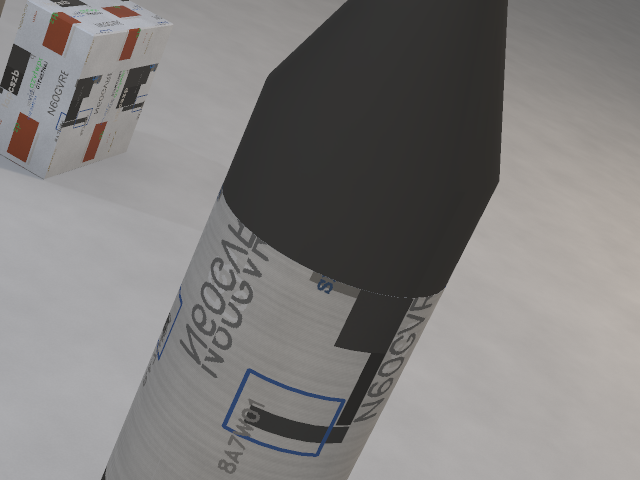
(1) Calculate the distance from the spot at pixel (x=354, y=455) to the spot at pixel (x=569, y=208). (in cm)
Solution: around 73.4 cm
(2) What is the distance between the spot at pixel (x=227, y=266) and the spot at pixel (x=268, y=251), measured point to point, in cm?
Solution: around 1.7 cm
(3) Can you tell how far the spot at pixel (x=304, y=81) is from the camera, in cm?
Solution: around 32.9 cm
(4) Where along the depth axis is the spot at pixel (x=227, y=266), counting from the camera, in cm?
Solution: around 34.5 cm
